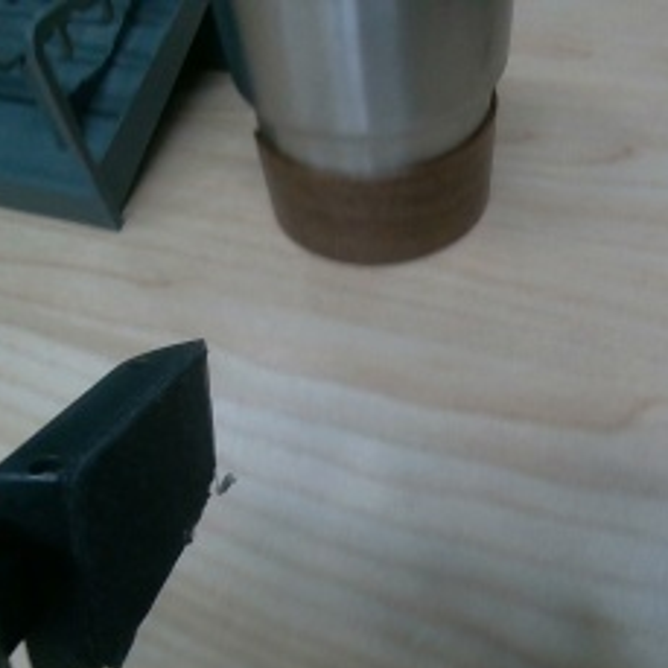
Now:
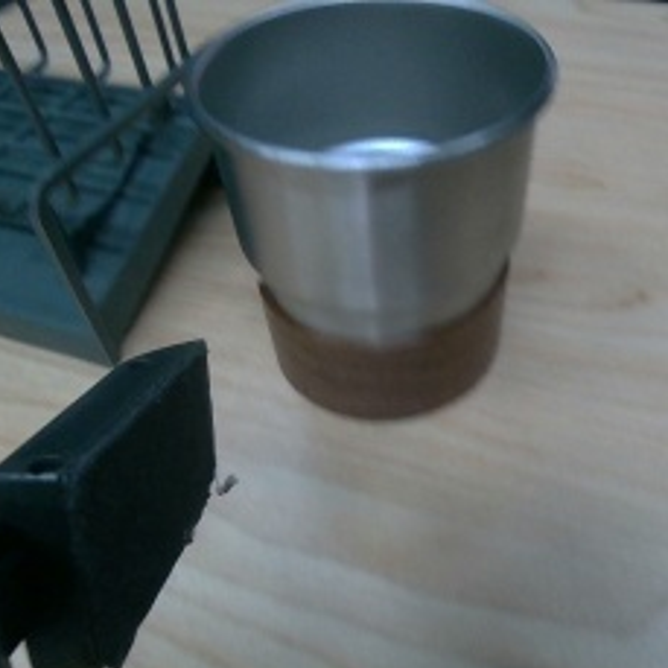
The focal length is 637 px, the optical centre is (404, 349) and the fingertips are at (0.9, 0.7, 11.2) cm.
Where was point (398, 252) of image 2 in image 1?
[386, 63]
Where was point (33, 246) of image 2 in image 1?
[30, 114]
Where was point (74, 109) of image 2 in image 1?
out of view
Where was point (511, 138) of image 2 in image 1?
out of view
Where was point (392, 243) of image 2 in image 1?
[380, 53]
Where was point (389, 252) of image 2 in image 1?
[378, 64]
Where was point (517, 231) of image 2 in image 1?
[504, 59]
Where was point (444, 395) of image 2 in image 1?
[438, 240]
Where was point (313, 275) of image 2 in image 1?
[307, 97]
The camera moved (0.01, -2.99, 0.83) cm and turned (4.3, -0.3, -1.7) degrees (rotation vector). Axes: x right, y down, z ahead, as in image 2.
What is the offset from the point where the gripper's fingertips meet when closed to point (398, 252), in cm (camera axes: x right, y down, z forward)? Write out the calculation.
Match in image 1: (386, 63)
Lens distortion: small
Without the rotation = (386, 63) rotated by (-4.3, 0.3, 1.7) degrees = (397, 118)
Parallax in y = 118 − 252 = -134 px
Pixels from centre = 118 − 349 = -231 px
Depth = (focal length × move down − pixels from centre × move ahead) / parallax = (637 × (-2.99) − (-231) × 0.83) / (-134) = (-1904.63 − (-191.73)) / (-134) = -1712.9 / (-134) = 12.8 cm
Right of the camera = (x − centre x) × depth / focal length = (398 − 404) × 12.8 / 637 = -0.1 cm
Down from the camera = (y − centre y) × depth / focal length = (252 − 349) × 12.8 / 637 = -1.9 cm
From the fingertips = (right, down, depth) − fingertips = (-0.1, -1.9, 12.8) − (0.9, 0.7, 11.2) = (-1.0, -2.6, 1.6) cm
Between the fingers? no
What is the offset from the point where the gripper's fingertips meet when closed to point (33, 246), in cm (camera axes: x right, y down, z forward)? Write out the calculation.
Match in image 1: (30, 114)
Lens distortion: small
Without the rotation = (30, 114) rotated by (-4.3, 0.3, 1.7) degrees = (50, 157)
Parallax in y = 157 − 246 = -89 px
Pixels from centre = 157 − 349 = -192 px
Depth = (focal length × move down − pixels from centre × move ahead) / parallax = (637 × (-2.99) − (-192) × 0.83) / (-89) = (-1904.63 − (-159.36)) / (-89) = -1745.27 / (-89) = 19.6 cm
Right of the camera = (x − centre x) × depth / focal length = (33 − 404) × 19.6 / 637 = -11.4 cm
Down from the camera = (y − centre y) × depth / focal length = (246 − 349) × 19.6 / 637 = -3.2 cm
From the fingertips = (right, down, depth) − fingertips = (-11.4, -3.2, 19.6) − (0.9, 0.7, 11.2) = (-12.3, -3.9, 8.4) cm
Between the fingers? no
